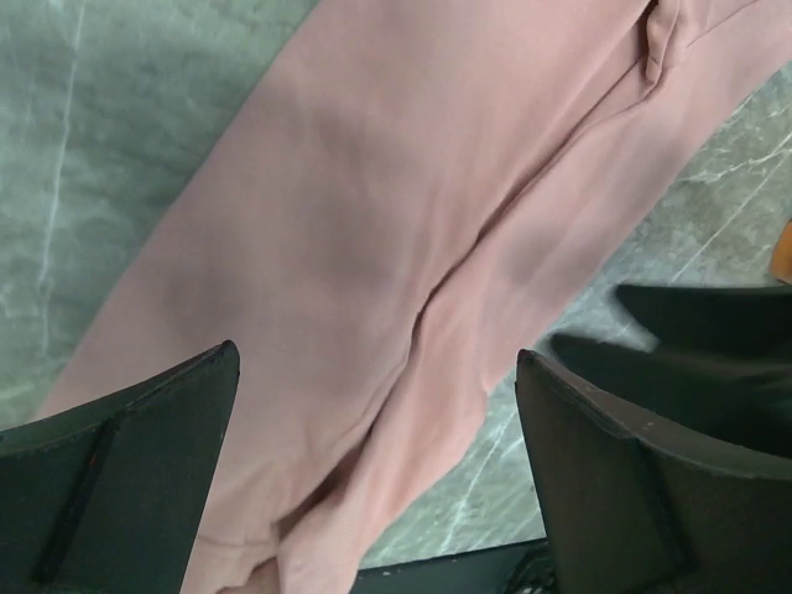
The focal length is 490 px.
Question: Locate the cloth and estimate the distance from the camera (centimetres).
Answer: (x=373, y=248), 21cm

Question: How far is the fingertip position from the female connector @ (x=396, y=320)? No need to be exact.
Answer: I can't see the female connector here.

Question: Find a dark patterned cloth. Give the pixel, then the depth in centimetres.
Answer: I don't see any dark patterned cloth in this image.

